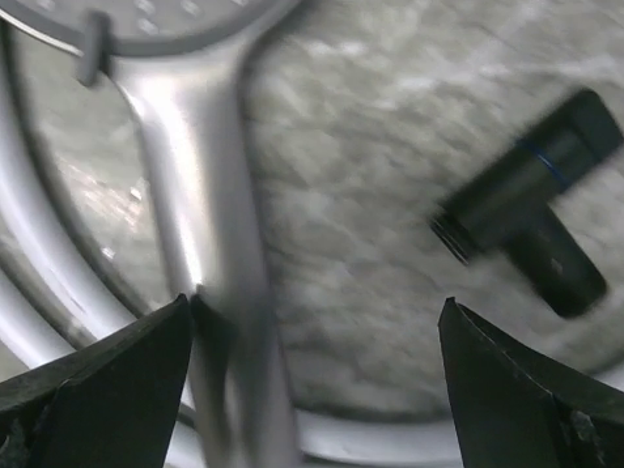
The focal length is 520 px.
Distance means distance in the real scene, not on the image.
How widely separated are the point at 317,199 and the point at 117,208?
2.70 inches

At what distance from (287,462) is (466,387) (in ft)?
0.246

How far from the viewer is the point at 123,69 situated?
145 millimetres

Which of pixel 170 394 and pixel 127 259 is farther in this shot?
pixel 127 259

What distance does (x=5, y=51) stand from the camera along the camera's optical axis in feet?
0.548

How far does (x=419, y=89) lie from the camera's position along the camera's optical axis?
172 mm

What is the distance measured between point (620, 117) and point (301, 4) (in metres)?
0.115

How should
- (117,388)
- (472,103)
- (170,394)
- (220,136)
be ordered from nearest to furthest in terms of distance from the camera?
1. (117,388)
2. (170,394)
3. (220,136)
4. (472,103)

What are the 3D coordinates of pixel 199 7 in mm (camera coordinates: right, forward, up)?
(-30, 142, 62)

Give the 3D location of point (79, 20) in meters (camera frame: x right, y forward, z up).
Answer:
(-0.062, 0.139, 0.057)

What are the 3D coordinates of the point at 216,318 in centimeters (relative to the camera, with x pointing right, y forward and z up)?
(-2.9, 15.6, -2.6)

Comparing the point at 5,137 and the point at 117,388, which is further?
the point at 5,137

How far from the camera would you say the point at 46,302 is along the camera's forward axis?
0.185 meters

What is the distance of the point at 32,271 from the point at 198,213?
0.073 metres

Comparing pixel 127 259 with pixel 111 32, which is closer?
pixel 111 32

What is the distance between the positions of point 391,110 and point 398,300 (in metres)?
0.067

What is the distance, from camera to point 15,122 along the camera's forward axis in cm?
16.7

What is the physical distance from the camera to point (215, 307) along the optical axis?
156 mm

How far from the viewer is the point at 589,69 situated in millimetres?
171

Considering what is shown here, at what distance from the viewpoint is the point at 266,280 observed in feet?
0.535

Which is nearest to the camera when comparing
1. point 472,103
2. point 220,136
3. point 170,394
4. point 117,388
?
point 117,388

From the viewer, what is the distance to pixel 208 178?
15.3cm

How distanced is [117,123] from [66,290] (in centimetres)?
5.8
